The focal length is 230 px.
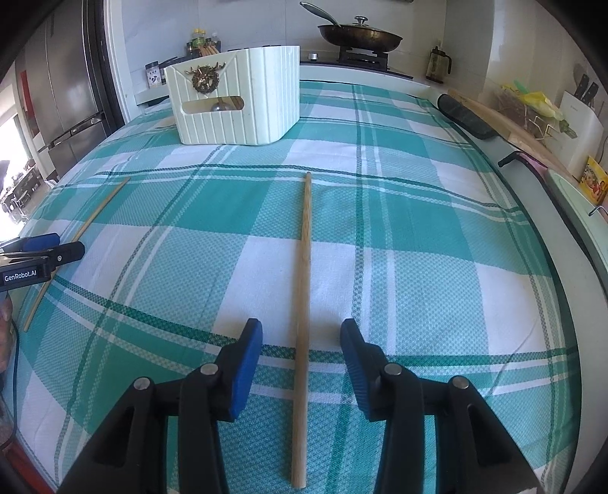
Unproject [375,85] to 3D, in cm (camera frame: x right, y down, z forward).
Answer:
(21.4, -50.4, 49.6)

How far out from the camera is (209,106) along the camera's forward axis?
0.732ft

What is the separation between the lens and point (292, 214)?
0.181m

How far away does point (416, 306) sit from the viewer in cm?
13.2

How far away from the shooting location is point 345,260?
154 mm

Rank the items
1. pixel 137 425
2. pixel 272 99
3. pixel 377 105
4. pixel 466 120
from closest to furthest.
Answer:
1. pixel 137 425
2. pixel 272 99
3. pixel 466 120
4. pixel 377 105

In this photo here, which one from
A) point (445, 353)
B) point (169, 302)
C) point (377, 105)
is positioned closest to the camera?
point (445, 353)

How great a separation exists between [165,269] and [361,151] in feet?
0.784

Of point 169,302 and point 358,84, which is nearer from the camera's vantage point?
point 169,302

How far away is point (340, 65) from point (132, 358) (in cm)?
85.7

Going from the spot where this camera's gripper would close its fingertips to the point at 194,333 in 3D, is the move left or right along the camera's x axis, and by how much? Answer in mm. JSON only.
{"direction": "left", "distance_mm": 63}

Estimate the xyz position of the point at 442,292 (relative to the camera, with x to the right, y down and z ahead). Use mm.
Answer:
(96, 20, 137)

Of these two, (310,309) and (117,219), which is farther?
(117,219)

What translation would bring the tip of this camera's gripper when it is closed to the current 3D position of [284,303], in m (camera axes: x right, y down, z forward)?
(-0.010, -0.013, 0.006)

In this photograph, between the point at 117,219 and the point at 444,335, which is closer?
the point at 444,335

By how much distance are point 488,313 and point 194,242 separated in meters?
0.224

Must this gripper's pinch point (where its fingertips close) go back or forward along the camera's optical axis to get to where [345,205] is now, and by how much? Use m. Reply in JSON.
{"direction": "forward", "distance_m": 0.059}

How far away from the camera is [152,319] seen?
125 millimetres

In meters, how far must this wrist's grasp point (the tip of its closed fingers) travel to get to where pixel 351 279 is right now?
0.044

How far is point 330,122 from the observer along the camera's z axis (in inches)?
12.05

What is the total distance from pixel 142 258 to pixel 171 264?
3.2 cm

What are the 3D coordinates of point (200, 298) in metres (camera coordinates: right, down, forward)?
(-0.063, 0.023, 0.136)

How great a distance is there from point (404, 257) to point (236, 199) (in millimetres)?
145

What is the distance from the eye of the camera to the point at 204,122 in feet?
0.793

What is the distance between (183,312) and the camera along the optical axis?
130 millimetres

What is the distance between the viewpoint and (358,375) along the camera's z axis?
81 millimetres
